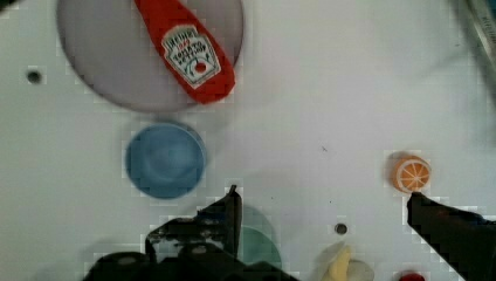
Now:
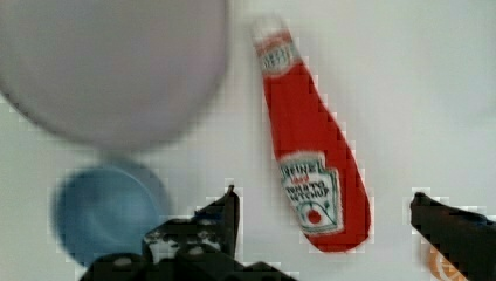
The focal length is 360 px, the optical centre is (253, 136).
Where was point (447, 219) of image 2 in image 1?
on the gripper
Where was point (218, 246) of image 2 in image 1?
on the gripper
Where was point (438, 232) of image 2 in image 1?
on the gripper
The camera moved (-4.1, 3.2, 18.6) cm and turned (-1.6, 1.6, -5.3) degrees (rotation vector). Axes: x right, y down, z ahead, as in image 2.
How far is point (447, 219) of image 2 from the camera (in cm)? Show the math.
In image 1: it moves with the camera, so can't triangulate
Depth ≈ 13.9 cm
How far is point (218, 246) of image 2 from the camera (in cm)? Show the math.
In image 1: it moves with the camera, so can't triangulate
Depth ≈ 10.7 cm
